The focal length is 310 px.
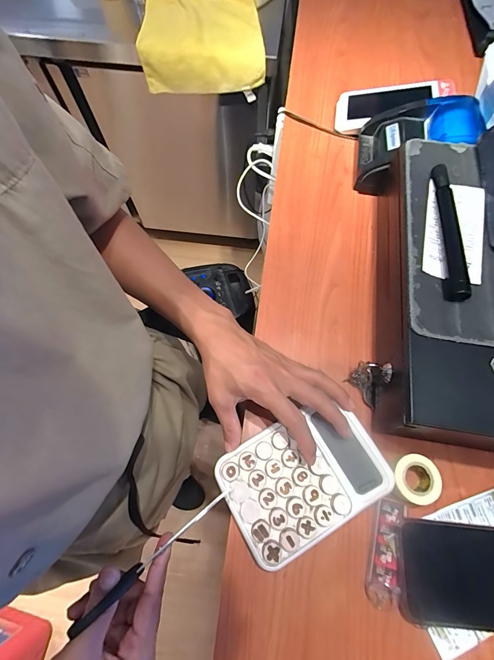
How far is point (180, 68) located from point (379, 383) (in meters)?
0.808

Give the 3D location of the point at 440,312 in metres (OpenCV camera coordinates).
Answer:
(0.183, -0.016, 0.296)

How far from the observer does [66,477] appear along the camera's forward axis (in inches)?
8.22

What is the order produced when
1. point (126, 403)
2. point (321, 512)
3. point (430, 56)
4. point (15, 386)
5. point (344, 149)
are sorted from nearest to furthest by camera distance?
point (15, 386) < point (126, 403) < point (321, 512) < point (344, 149) < point (430, 56)

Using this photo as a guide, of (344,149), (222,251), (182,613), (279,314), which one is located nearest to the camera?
(279,314)

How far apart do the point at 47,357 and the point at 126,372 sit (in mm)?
66

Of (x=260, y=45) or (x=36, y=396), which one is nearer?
(x=36, y=396)

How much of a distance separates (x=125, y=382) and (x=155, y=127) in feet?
3.627

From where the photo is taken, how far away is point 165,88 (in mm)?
765

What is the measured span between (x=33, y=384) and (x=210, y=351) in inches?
6.17

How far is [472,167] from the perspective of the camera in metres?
0.354

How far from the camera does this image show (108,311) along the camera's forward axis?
24.5 centimetres

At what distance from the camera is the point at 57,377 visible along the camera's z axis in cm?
21.5

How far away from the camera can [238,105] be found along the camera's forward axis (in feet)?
2.899

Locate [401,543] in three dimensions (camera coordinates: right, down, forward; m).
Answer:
(0.149, 0.206, 0.303)

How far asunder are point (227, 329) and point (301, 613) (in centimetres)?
27.6

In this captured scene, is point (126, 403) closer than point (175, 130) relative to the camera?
Yes

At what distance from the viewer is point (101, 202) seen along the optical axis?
0.272m

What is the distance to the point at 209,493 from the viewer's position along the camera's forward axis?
1.127 meters

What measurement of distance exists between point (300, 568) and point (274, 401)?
16.8 centimetres

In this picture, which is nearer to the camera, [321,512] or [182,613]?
[321,512]

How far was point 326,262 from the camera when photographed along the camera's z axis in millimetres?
426

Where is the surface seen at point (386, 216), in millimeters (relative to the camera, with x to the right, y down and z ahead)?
(202, -164, 452)
